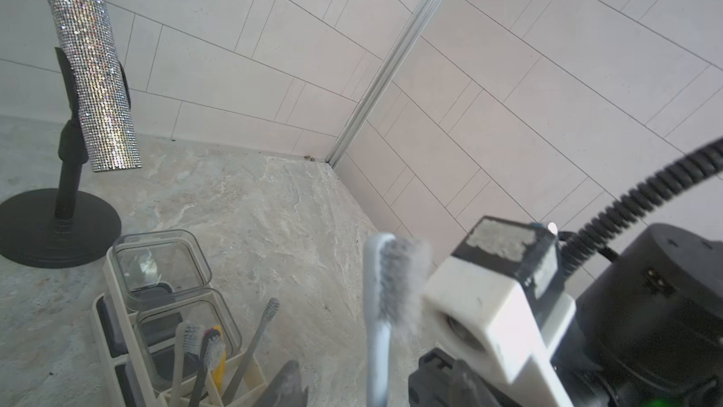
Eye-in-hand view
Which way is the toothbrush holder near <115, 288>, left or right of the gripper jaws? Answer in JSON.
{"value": "left"}
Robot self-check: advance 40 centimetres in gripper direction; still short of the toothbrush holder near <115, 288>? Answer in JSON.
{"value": false}
